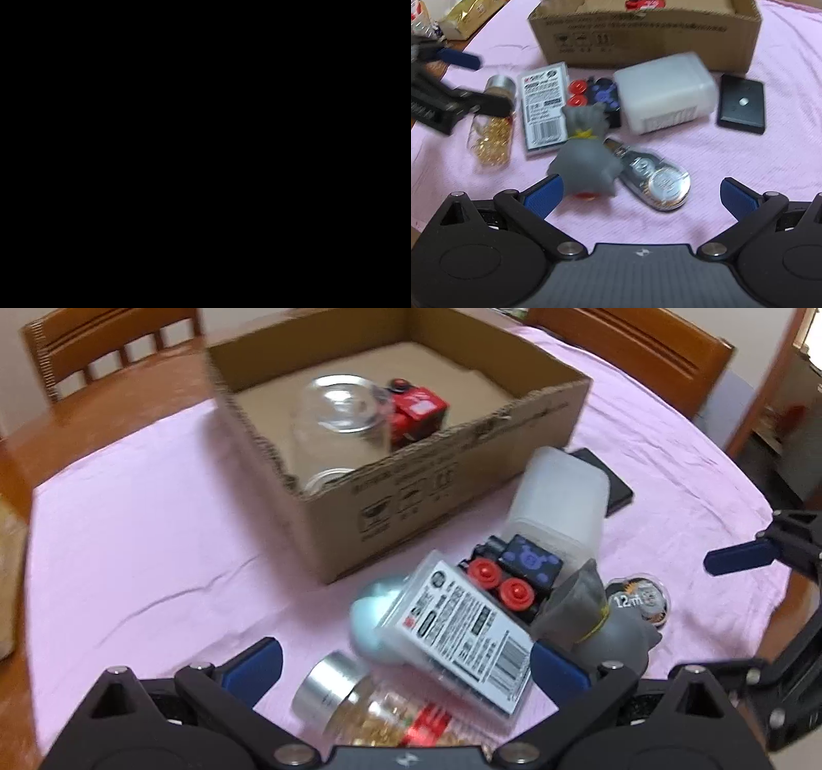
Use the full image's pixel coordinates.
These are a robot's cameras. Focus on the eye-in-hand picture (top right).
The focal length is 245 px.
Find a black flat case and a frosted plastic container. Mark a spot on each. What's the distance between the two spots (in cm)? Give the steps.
Black flat case: pixel (743, 103), depth ≈ 23.5 cm
Frosted plastic container: pixel (666, 91), depth ≈ 20.8 cm
Gap in the image plane ≈ 8.3 cm
Depth gap = 23.5 - 20.8 = 2.7 cm
Total distance = sqrt(gap in the image plane^2 + depth gap^2) = sqrt(8.3^2 + 2.7^2) = 8.7 cm
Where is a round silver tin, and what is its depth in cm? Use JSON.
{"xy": [663, 183], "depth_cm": 19.1}
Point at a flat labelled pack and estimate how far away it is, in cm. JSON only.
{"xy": [544, 106], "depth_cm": 22.6}
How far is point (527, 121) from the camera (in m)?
0.222
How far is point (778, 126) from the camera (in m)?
0.223
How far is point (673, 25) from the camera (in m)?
0.223
